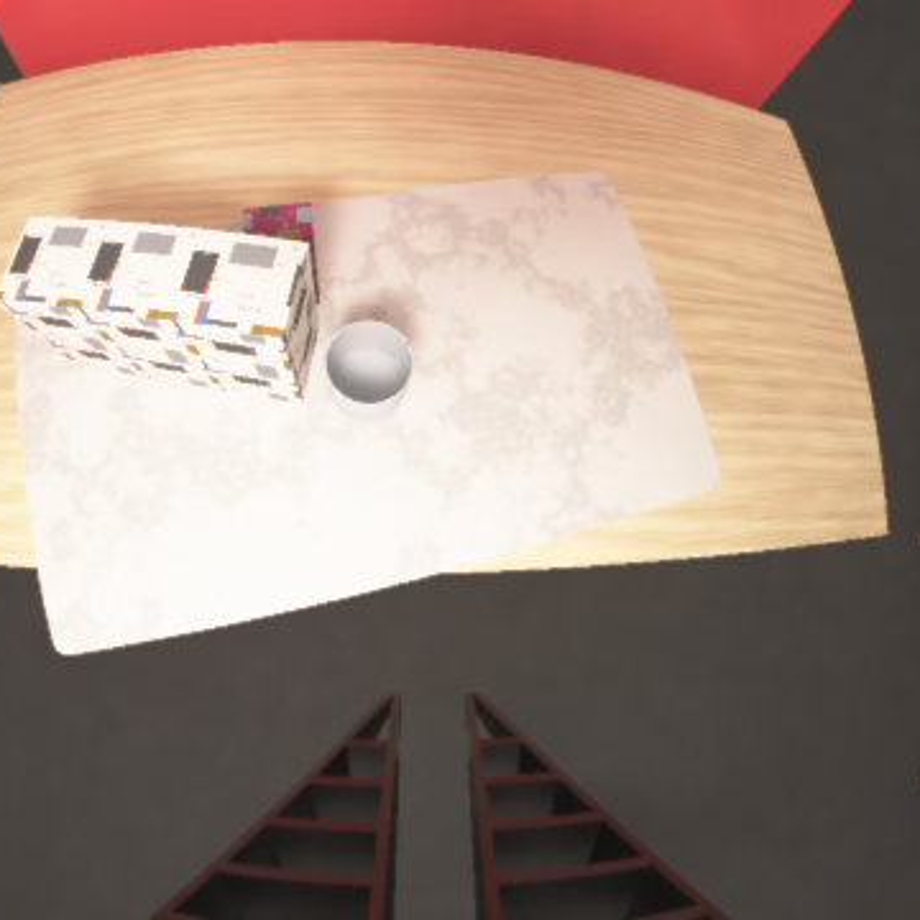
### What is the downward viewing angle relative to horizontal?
approx. 76 deg

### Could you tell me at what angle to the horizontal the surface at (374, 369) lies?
approx. 1 deg

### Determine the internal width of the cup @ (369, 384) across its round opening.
approx. 0.06 metres

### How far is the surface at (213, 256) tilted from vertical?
approx. 90 deg

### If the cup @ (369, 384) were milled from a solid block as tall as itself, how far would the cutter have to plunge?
approx. 0.05 metres

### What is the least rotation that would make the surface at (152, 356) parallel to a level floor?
approx. 90 deg

